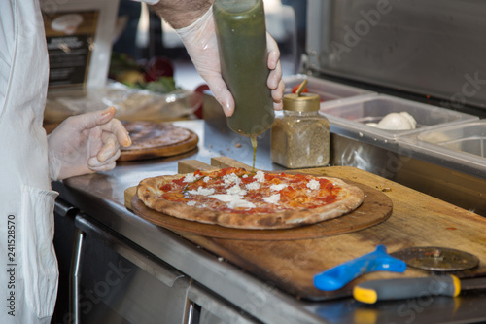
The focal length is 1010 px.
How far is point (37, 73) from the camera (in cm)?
137.3
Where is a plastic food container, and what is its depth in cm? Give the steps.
Pixel: (384, 107)
Opposite edges: (320, 111), (477, 119)
Apparent size = √((477 - 320)² + (119 - 111)²) = 157 px
Actual size ≈ 27.2 cm
Distance = focal length × actual size / apparent size = 1010 × 27.2 / 157 = 175.0 cm
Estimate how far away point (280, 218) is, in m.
1.25
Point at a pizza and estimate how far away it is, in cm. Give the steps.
Pixel: (250, 198)
Opposite edges: (137, 195), (361, 200)
Apparent size = √((361 - 137)² + (200 - 195)²) = 224 px
Actual size ≈ 29.8 cm
Distance = focal length × actual size / apparent size = 1010 × 29.8 / 224 = 134.4 cm
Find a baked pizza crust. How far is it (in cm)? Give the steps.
Pixel: (250, 219)
Opposite edges: (139, 198), (357, 207)
Apparent size = √((357 - 139)² + (207 - 198)²) = 218 px
Actual size ≈ 27.5 cm
Distance = focal length × actual size / apparent size = 1010 × 27.5 / 218 = 127.4 cm
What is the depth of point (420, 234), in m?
1.25
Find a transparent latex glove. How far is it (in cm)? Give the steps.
Pixel: (211, 61)
Opposite edges: (175, 30), (281, 97)
Apparent size = √((281 - 175)² + (97 - 30)²) = 125 px
Actual size ≈ 17.4 cm
Distance = focal length × actual size / apparent size = 1010 × 17.4 / 125 = 140.6 cm
